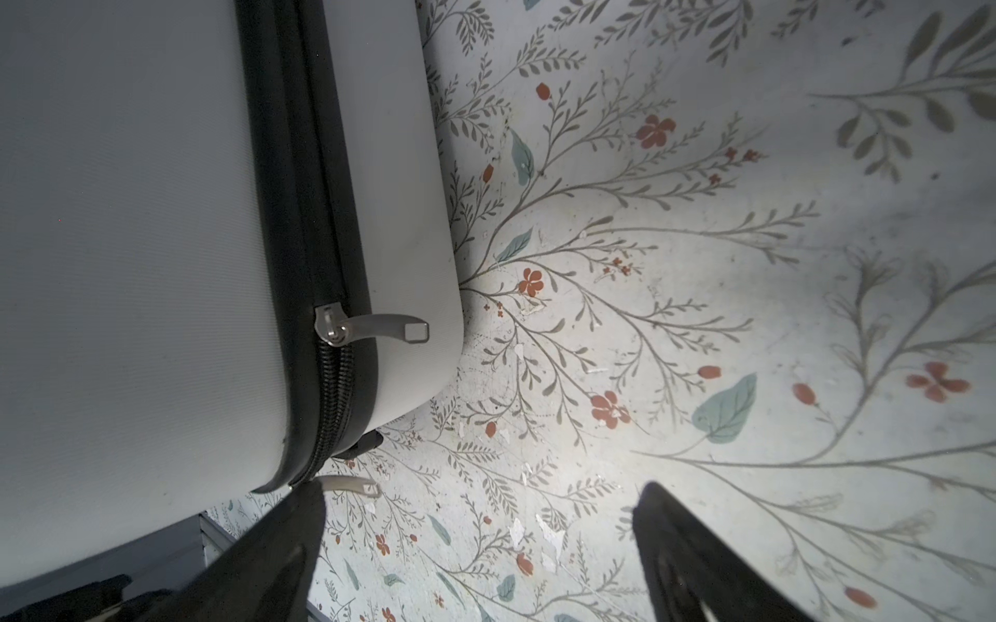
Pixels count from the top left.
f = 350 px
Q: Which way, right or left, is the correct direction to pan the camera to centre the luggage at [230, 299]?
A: left
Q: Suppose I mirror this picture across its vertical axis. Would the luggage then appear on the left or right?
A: right
